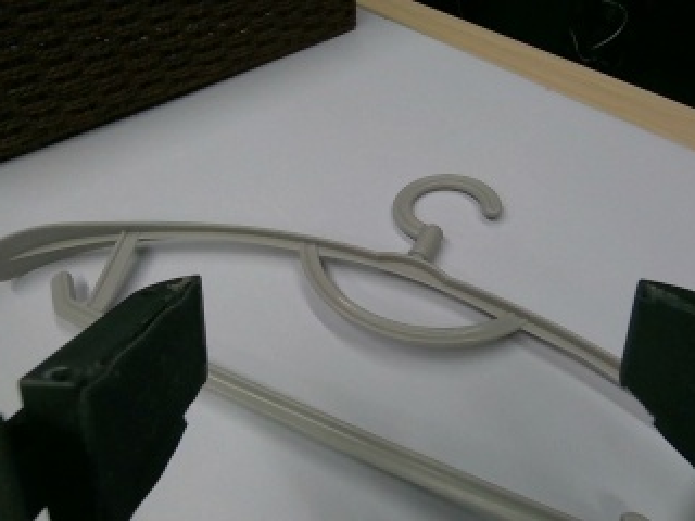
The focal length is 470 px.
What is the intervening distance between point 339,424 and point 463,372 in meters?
0.06

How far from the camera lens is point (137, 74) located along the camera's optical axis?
0.37 meters

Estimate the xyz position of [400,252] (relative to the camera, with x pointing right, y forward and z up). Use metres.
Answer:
(0.029, 0.251, 0.004)

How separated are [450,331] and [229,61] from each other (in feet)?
1.02

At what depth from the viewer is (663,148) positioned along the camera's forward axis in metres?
0.31

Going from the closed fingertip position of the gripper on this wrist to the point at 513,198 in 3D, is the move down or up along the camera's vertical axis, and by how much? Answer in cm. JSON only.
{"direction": "up", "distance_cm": 4.5}

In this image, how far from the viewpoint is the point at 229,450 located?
19.8 centimetres

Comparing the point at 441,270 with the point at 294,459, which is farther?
the point at 441,270

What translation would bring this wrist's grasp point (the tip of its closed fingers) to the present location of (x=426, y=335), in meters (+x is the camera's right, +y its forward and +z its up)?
(0.023, 0.106, -0.028)

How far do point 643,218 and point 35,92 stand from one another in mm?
408

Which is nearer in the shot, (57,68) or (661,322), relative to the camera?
(661,322)

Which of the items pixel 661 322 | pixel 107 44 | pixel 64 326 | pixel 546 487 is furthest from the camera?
pixel 107 44

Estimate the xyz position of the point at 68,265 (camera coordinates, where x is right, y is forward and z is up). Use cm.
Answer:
(-15.9, 27.5, -0.3)

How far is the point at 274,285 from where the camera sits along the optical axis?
25.6 cm

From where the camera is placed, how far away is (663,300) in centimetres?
7.6

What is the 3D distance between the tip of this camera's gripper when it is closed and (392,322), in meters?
0.12

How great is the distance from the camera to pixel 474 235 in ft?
0.89

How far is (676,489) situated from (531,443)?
55 millimetres

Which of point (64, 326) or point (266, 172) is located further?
point (266, 172)

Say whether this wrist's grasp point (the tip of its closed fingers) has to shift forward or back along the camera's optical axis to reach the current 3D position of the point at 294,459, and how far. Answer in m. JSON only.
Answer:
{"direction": "forward", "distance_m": 0.082}

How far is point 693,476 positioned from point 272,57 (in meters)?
0.42

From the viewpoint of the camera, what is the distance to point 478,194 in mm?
288

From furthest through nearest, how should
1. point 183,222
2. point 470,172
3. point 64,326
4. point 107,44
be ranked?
1. point 107,44
2. point 470,172
3. point 183,222
4. point 64,326

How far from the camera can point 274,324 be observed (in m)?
0.24

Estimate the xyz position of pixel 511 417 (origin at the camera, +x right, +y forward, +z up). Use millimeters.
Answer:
(70, 198, -67)

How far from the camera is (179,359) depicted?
8.1 cm

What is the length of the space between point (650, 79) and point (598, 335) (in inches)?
58.16
